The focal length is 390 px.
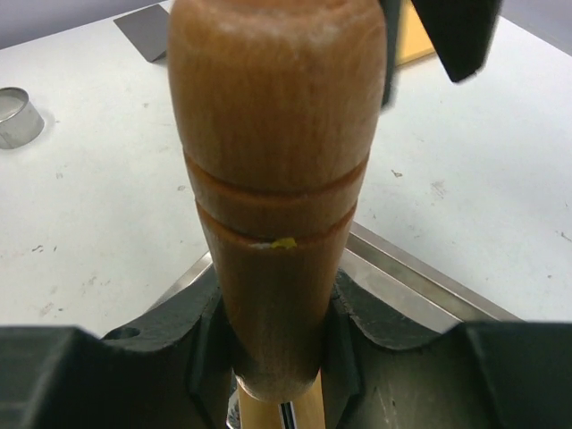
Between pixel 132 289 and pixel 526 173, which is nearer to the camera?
pixel 132 289

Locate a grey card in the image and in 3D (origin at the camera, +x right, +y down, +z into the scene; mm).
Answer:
[148, 29], at (-191, -258, 534)

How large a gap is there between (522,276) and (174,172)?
1.016 ft

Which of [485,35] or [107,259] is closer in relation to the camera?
[485,35]

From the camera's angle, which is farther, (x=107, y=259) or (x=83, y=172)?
(x=83, y=172)

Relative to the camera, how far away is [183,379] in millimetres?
65

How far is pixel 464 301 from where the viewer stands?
0.924 feet

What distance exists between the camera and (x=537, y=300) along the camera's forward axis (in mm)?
279

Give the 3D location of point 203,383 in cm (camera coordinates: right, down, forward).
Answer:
(-1.7, 3.5, 7.9)

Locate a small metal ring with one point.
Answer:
(5,116)

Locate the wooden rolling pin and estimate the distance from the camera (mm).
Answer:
(276, 170), 49 mm

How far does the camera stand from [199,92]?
0.147ft

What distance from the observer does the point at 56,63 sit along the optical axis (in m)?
0.498

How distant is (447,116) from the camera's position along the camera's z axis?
39.6 cm

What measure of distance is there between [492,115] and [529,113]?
0.126ft

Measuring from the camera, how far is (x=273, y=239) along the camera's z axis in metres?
0.060

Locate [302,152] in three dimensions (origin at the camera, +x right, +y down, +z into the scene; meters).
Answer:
(0.002, -0.008, 0.047)

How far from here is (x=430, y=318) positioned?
10.85 inches

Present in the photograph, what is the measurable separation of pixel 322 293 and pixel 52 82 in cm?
52.3

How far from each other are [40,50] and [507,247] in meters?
0.606
